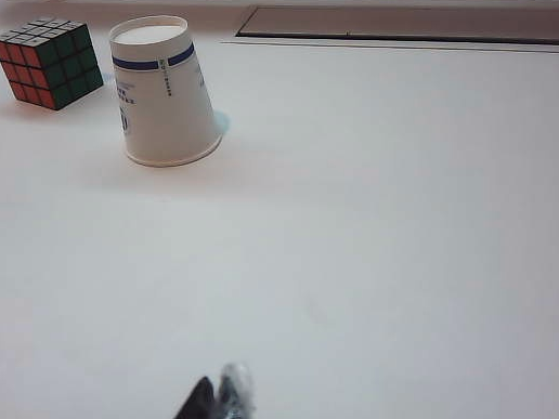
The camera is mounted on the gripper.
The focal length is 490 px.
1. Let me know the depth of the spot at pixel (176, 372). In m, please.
Approximately 0.226 m
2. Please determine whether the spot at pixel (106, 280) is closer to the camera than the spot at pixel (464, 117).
Yes
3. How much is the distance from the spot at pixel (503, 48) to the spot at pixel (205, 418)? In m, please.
Approximately 0.486 m
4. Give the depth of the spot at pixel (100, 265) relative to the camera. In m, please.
Approximately 0.279 m
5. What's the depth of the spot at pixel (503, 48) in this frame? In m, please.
Approximately 0.471 m
